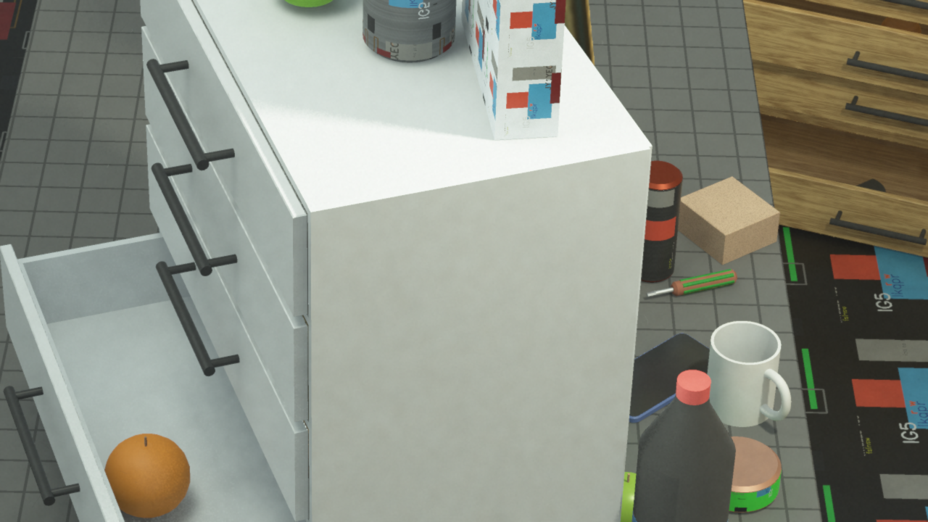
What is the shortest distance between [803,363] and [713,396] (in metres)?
1.552

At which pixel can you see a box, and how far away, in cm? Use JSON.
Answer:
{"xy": [728, 220], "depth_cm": 314.7}

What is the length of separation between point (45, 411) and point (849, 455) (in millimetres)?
1882

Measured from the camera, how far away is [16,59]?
508.7 cm

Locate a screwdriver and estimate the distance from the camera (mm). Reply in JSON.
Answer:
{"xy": [699, 283], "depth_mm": 3099}

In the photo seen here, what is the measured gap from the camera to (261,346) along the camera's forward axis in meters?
2.439

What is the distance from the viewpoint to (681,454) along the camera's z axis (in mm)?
2502

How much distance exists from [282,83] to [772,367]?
2.441ft

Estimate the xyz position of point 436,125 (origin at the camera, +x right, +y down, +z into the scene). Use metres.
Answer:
(-0.023, -0.113, 2.337)

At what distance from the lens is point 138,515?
2579 mm

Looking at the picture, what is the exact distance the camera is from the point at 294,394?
235.4 cm

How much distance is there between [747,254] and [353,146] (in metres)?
0.956

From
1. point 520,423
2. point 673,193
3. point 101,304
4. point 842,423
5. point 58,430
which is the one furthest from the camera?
point 842,423

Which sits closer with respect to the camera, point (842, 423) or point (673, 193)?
point (673, 193)

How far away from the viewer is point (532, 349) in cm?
240.3

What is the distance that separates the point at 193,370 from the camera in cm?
277.9

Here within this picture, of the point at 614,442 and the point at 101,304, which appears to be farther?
the point at 101,304

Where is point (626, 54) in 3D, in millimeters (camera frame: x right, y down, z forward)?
(202, -258, 3498)

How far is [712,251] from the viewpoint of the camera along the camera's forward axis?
3.158 m
